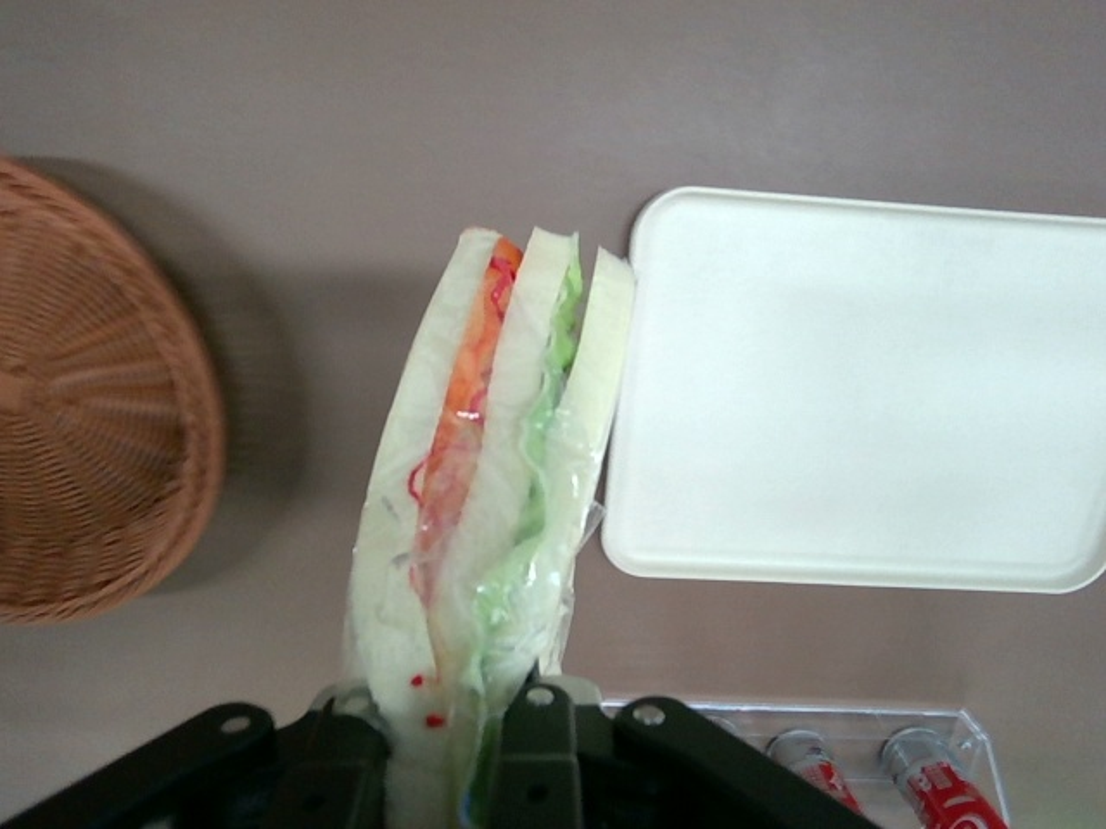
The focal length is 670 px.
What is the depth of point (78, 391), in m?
0.423
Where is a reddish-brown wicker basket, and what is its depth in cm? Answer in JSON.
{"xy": [88, 398], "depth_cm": 42.5}
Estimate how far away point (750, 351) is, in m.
0.442
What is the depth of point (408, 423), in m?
0.127
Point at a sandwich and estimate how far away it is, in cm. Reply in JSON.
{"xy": [500, 468], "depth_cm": 12.3}
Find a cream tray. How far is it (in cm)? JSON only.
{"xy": [863, 380], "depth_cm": 45.0}
